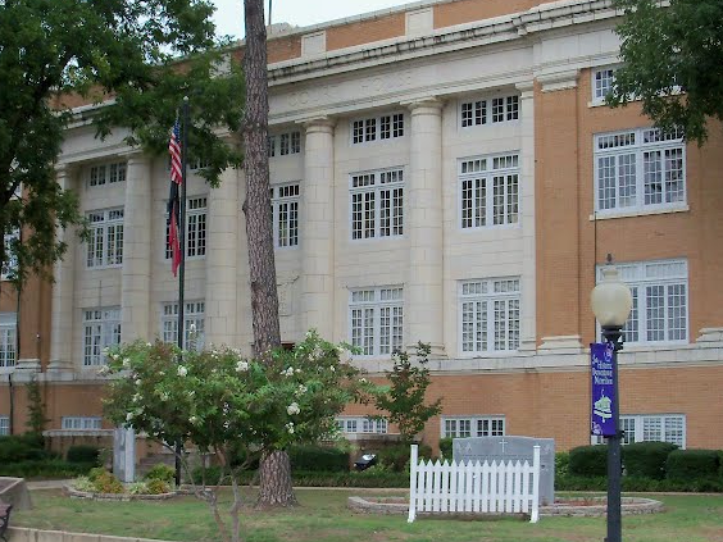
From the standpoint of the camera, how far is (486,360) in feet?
116

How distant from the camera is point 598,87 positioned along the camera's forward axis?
34.7 m

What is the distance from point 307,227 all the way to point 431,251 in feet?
15.0

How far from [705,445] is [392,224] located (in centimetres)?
1199

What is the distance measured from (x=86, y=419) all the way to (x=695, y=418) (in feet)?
74.8

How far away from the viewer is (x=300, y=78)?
39992mm

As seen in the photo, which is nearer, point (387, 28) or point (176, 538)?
point (176, 538)

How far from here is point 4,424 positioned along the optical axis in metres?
47.4

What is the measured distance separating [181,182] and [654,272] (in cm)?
1305

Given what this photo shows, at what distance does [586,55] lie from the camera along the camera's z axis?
113 ft

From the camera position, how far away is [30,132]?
117 ft

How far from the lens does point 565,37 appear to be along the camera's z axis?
34.9 meters

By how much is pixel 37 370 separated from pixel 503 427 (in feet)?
65.1

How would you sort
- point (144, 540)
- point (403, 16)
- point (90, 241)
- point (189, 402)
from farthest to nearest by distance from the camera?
1. point (90, 241)
2. point (403, 16)
3. point (144, 540)
4. point (189, 402)

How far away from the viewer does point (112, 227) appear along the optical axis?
45.8m

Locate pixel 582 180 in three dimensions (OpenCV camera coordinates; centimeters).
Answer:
(614, -252, 3447)

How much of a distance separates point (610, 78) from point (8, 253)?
22.8m

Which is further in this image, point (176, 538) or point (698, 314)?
point (698, 314)

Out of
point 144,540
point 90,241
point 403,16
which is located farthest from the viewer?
point 90,241

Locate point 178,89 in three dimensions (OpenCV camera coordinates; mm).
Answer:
(-5469, -5442, 36588)

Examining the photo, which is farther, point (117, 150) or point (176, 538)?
point (117, 150)

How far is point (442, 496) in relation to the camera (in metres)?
20.5

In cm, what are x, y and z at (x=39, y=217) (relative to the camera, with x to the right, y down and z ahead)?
(-995, -166, 3742)
